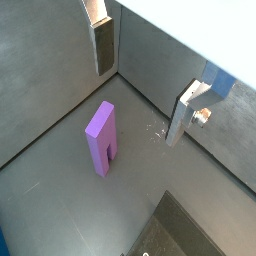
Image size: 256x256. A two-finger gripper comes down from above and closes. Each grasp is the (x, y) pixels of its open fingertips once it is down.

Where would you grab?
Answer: [[82, 153], [120, 117]]

